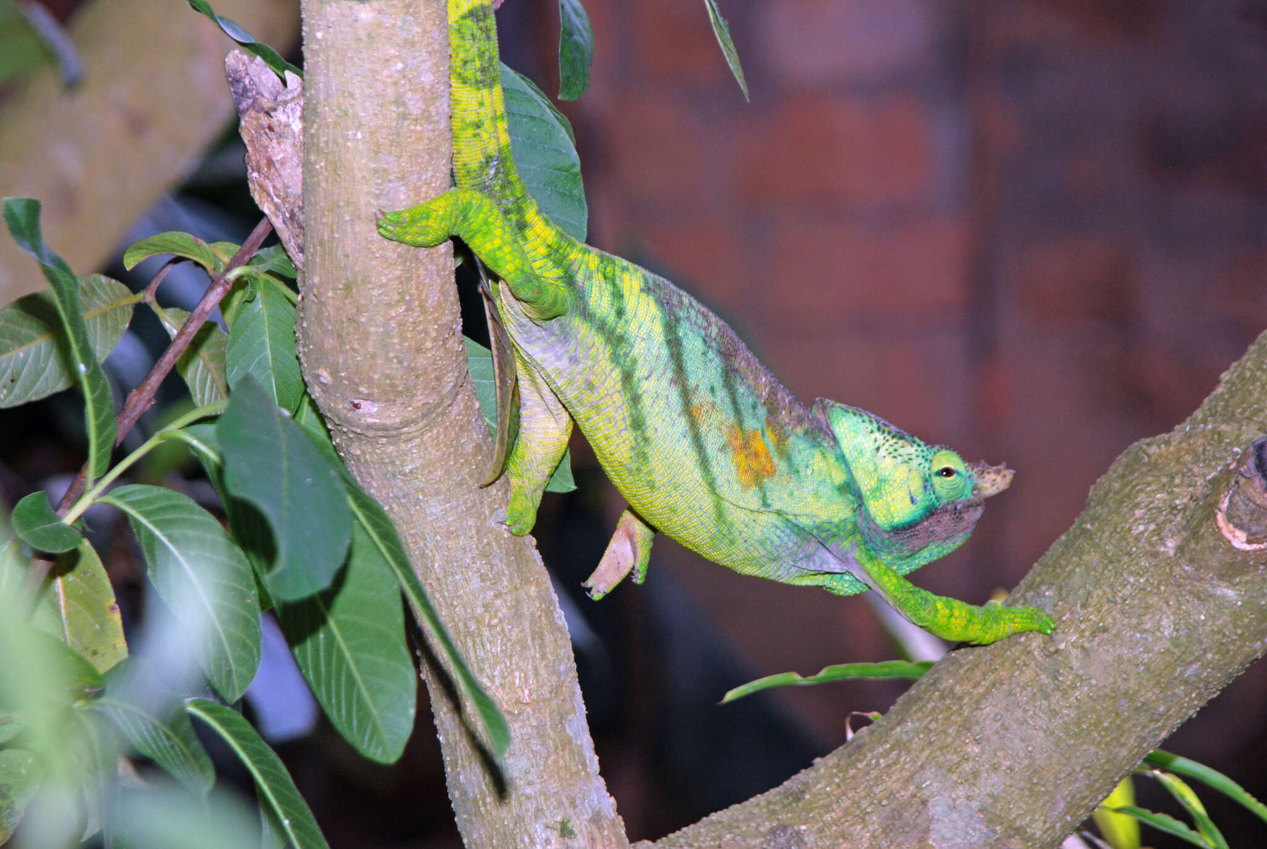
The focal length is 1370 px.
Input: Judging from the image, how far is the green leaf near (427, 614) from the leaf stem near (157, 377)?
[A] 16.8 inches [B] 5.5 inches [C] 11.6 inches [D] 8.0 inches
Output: D
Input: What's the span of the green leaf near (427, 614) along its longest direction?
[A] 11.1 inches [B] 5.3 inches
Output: B
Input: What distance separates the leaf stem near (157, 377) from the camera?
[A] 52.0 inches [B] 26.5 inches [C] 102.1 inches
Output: B
